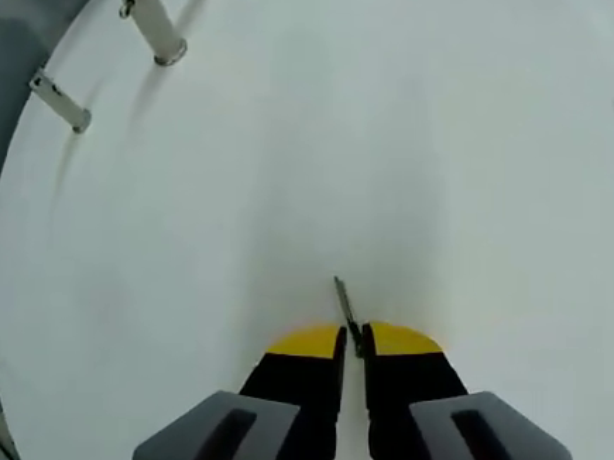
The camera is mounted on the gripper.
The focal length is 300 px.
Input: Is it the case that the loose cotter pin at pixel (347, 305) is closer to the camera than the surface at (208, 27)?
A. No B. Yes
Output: B
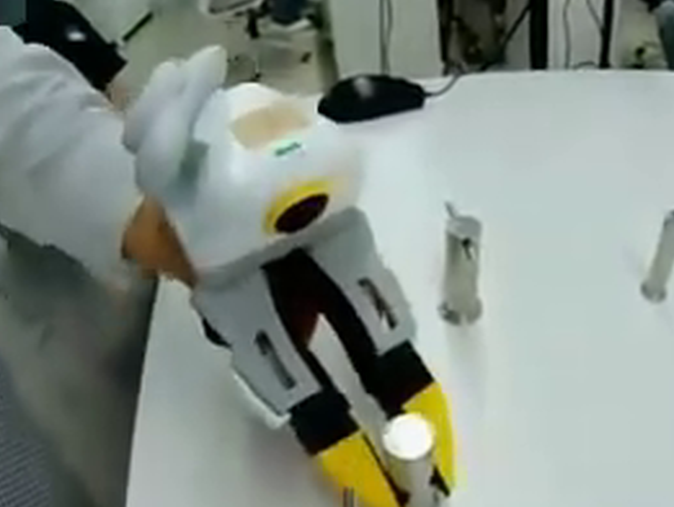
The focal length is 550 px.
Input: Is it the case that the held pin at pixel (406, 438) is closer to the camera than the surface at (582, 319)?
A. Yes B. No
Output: A
